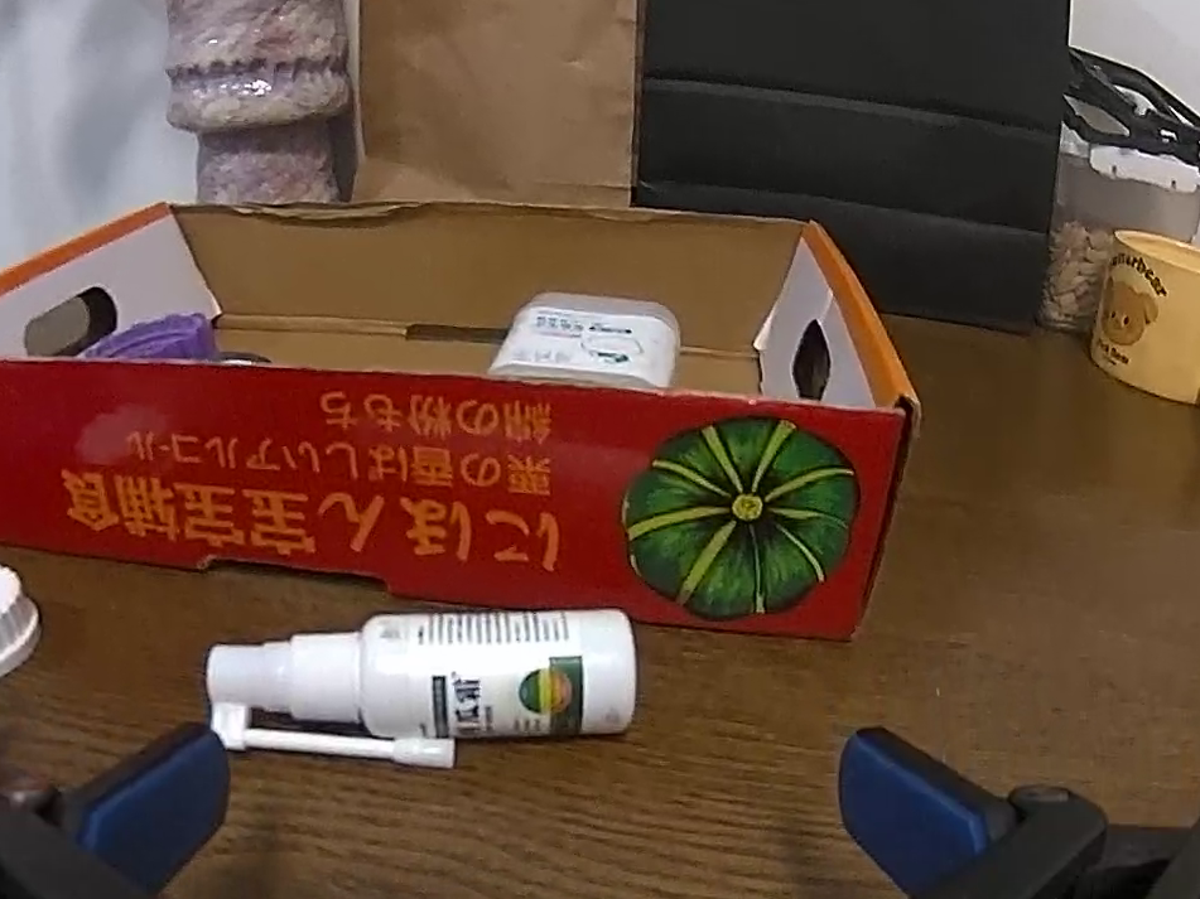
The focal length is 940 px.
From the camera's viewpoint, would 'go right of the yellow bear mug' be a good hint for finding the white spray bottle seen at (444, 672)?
no
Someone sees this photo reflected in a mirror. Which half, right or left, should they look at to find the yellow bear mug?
left
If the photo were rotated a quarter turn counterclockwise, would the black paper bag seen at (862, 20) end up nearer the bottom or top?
top
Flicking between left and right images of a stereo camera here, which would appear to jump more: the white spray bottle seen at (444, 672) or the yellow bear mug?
the white spray bottle
